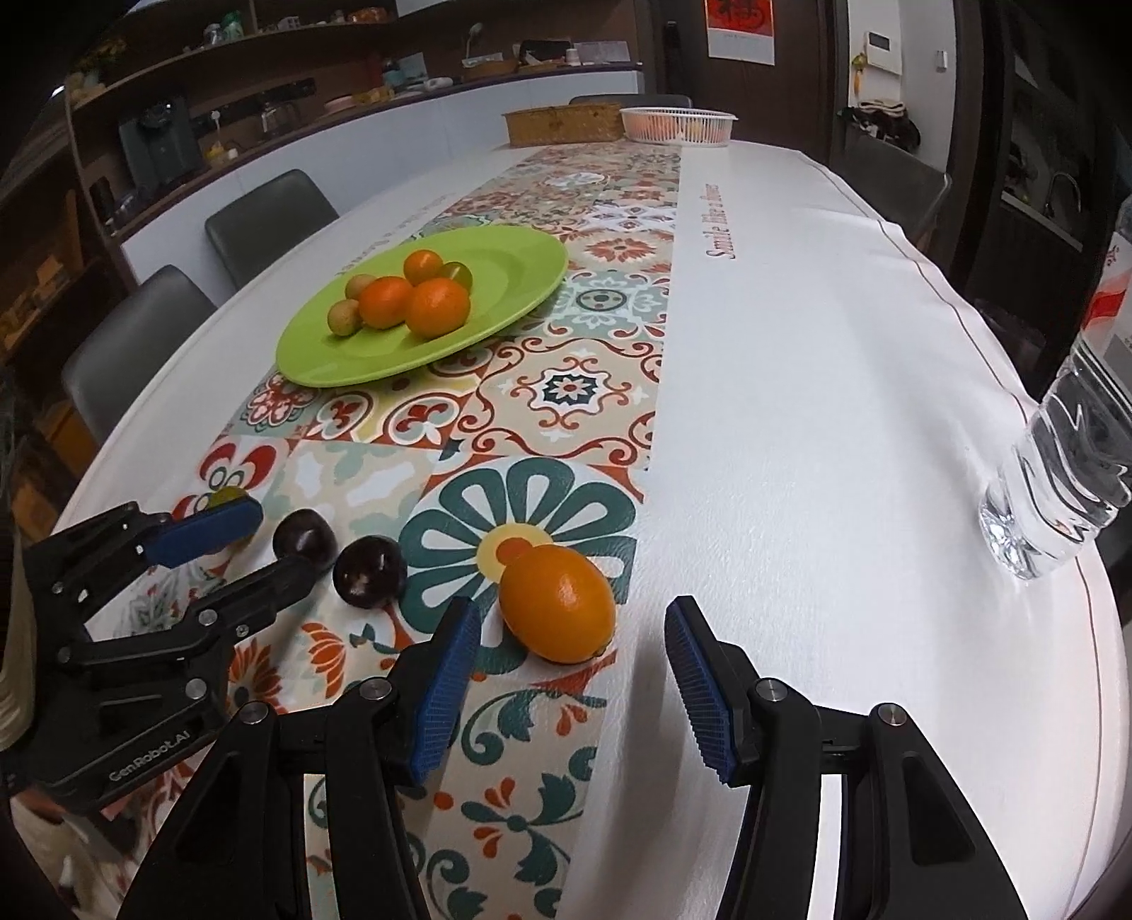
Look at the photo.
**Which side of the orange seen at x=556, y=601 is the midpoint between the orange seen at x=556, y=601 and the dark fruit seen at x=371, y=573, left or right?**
left

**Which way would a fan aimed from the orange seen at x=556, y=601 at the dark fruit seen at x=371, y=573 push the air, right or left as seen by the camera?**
left

